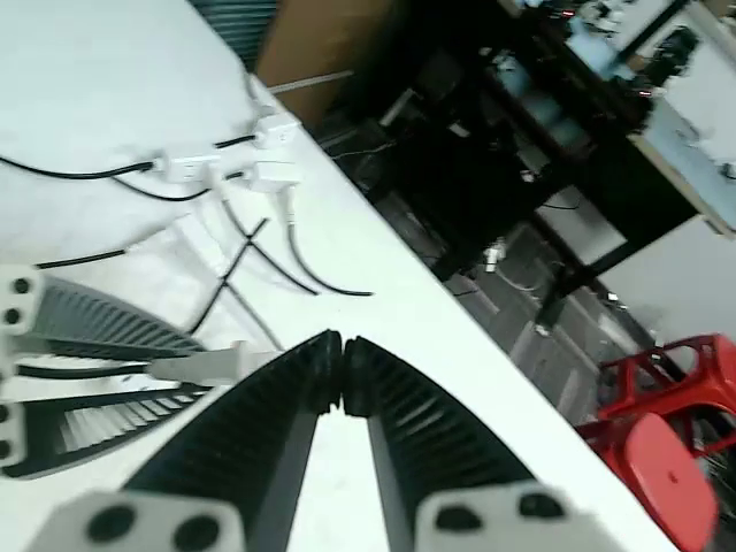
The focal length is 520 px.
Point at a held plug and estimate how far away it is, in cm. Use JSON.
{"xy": [216, 366], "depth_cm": 19.6}
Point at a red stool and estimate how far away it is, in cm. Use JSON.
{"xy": [656, 460], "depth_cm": 122.6}
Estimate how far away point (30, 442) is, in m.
0.162
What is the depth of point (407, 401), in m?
0.107
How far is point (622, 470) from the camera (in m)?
1.195
